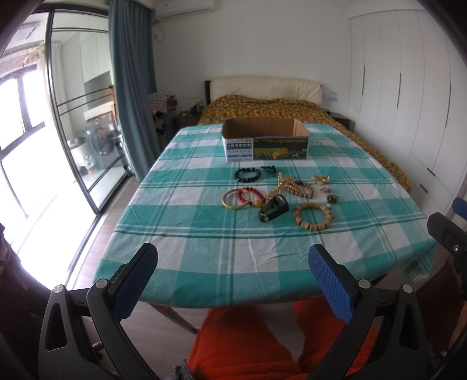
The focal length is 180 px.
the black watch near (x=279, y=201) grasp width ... 68 mm.
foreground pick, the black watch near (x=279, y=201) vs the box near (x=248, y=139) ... The black watch.
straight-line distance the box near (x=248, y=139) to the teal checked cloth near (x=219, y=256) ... 362 mm.
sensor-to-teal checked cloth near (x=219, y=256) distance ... 305 mm.
